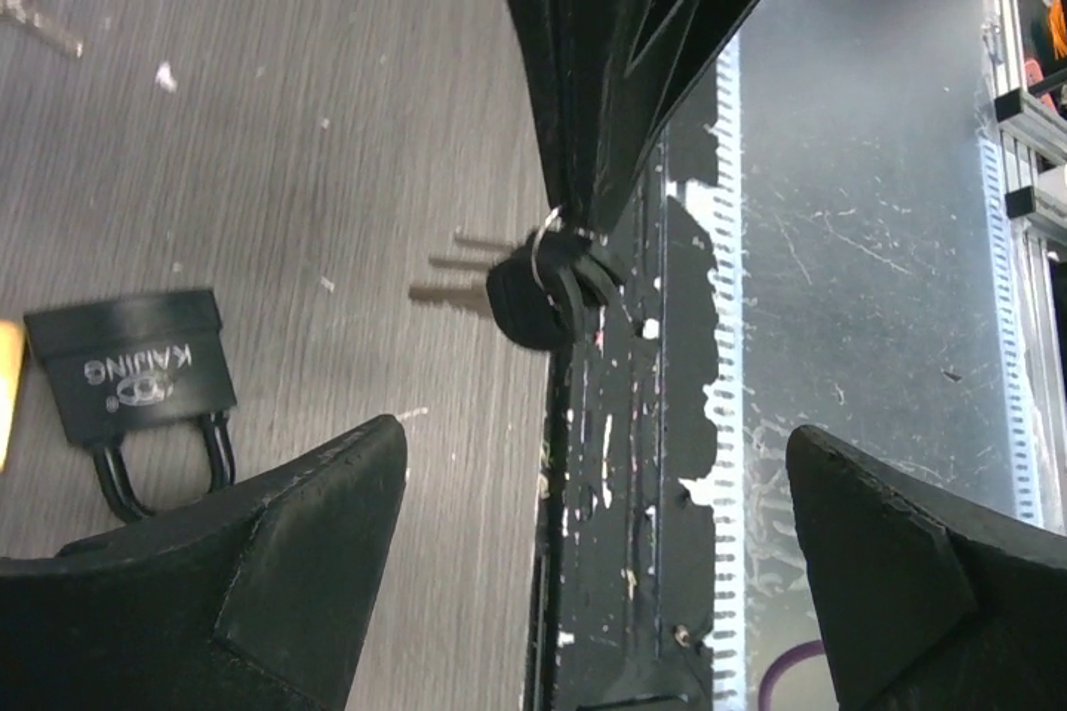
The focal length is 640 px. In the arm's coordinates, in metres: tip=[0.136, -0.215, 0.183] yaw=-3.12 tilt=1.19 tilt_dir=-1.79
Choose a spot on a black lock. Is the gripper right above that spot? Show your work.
Black lock: pixel (129, 351)
Going straight down, the gripper lands at: (406, 478)
Error right in the image ≈ -0.107 m
Error up in the image ≈ 0.039 m
Image right, in the arm's axes = (cos(yaw), sin(yaw)) = (cos(-3.12), sin(-3.12)) = (-1.000, -0.022)
Image up, in the arm's axes = (-sin(yaw), cos(yaw)) = (0.022, -1.000)
Move = error right × image right + error up × image up = -0.107 × (-1.000, -0.022) + 0.039 × (0.022, -1.000) = (0.108, -0.037) m
New position = tip + move = (0.136, -0.215) + (0.108, -0.037) = (0.244, -0.252) m
Length of the move = √(0.108² + (-0.037)²) = 0.114 m
Lined up (within 0.02 m)? 0.114 ≥ 0.02, so no
